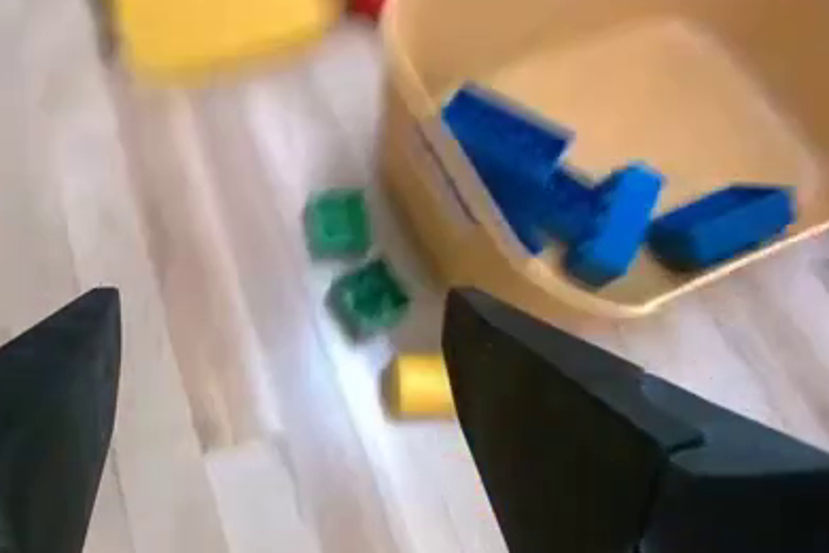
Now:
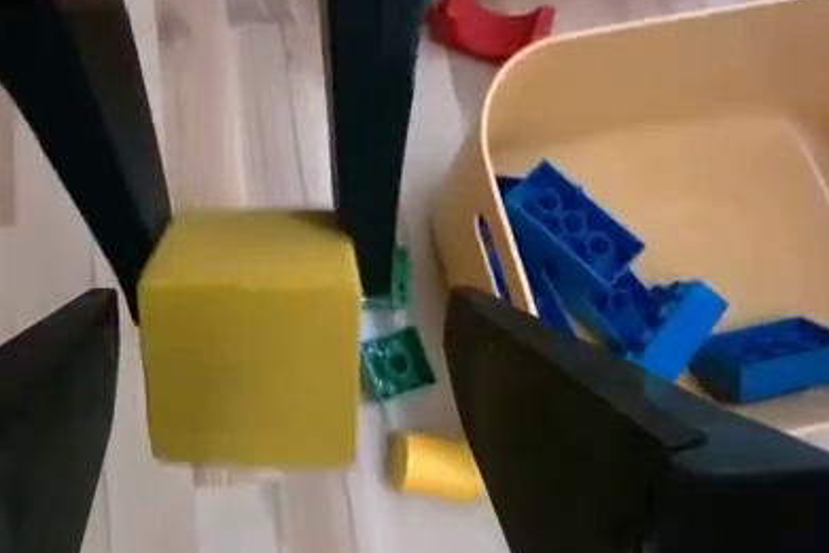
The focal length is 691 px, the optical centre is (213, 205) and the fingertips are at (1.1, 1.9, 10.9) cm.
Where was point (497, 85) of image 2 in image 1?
out of view
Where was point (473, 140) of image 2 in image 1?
[393, 66]
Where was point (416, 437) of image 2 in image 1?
[405, 361]
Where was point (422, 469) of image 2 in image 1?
[415, 387]
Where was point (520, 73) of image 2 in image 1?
out of view
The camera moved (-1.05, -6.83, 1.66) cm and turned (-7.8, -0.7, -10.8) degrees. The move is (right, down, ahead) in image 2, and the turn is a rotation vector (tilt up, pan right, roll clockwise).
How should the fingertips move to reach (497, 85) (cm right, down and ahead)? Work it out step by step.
In image 1: out of view, so can't triangulate
Depth by eye ≈ 28.5 cm
Right of the camera = (x - centre x) · depth / focal length = (497 - 213) · 28.5 / 691 = 11.7 cm
Down from the camera = (y - centre y) · depth / focal length = (85 - 205) · 28.5 / 691 = -4.9 cm
From the fingertips = (right, down, depth) - fingertips = (11.7, -4.9, 28.5) - (1.1, 1.9, 10.9) = (10.6, -6.8, 17.6) cm
Between the fingers? no
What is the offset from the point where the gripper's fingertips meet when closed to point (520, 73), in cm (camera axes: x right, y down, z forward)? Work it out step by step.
In image 1: out of view, so can't triangulate
Depth by eye ≈ 29.7 cm
Right of the camera = (x - centre x) · depth / focal length = (520 - 213) · 29.7 / 691 = 13.2 cm
Down from the camera = (y - centre y) · depth / focal length = (73 - 205) · 29.7 / 691 = -5.7 cm
From the fingertips = (right, down, depth) - fingertips = (13.2, -5.7, 29.7) - (1.1, 1.9, 10.9) = (12.1, -7.6, 18.8) cm
Between the fingers? no
